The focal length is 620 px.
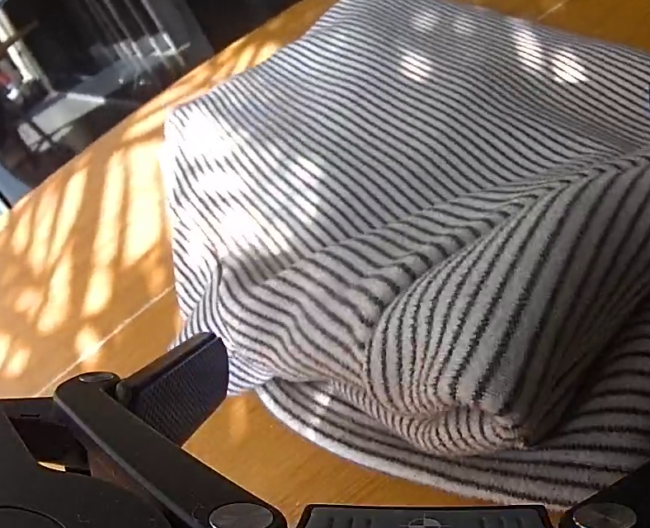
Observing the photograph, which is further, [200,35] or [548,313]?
[200,35]

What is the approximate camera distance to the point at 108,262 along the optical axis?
0.35m

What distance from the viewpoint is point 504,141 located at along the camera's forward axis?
20.3cm

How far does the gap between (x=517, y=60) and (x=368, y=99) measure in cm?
6.6

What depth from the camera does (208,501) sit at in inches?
2.74

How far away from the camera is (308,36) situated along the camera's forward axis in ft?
1.05

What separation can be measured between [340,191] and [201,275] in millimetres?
62

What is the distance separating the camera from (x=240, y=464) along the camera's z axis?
20.5cm

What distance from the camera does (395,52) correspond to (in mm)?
269

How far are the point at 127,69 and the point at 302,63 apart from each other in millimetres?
1143

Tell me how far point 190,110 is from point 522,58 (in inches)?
6.69

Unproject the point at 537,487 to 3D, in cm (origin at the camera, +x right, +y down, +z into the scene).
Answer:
(4.7, 5.2, 13.0)

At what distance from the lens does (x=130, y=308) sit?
302 millimetres

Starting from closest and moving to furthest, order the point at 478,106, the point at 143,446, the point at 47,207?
the point at 143,446
the point at 478,106
the point at 47,207

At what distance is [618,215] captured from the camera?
122 millimetres

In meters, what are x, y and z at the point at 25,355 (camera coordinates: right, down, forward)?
(-0.171, 0.055, 0.321)

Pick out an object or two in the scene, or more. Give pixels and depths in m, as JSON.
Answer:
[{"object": "striped cloth", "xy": [421, 157], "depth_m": 0.211}, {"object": "wooden table", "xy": [74, 240], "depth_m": 0.389}, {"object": "grey washer", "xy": [33, 34], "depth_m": 1.132}]

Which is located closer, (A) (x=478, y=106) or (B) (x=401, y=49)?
(A) (x=478, y=106)
